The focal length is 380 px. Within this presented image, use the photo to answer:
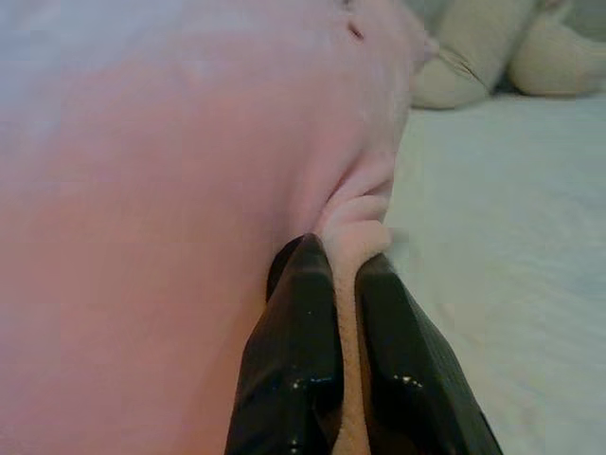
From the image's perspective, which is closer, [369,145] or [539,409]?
[369,145]

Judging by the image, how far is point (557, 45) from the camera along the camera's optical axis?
853 millimetres

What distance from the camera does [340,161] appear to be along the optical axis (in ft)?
0.389

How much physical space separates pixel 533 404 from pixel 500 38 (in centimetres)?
83.3

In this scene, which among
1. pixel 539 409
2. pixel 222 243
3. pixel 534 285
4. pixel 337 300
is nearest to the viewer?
pixel 337 300

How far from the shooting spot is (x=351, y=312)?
2.87 inches

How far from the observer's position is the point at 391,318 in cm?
6.7

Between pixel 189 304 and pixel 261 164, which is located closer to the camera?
pixel 189 304

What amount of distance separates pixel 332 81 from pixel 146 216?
81 mm

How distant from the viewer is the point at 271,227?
3.99 inches

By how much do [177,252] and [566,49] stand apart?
41.37 inches

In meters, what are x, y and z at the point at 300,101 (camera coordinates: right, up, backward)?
(-0.001, 0.039, -0.123)

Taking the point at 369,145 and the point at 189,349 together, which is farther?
the point at 369,145

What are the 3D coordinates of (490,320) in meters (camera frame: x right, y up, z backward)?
(0.168, -0.085, -0.345)

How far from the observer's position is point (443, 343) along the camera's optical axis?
68 mm

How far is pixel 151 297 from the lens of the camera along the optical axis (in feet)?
0.285

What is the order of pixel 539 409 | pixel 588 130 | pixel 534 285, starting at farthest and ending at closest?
pixel 588 130 > pixel 534 285 > pixel 539 409

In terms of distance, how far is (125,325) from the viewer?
0.083 meters

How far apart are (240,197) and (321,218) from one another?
0.074ft

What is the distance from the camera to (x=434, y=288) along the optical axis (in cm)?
38.9

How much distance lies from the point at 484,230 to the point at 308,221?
0.435 meters

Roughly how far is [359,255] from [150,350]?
0.049m

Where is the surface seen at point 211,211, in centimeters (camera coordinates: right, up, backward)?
(-2.3, 0.4, -9.7)
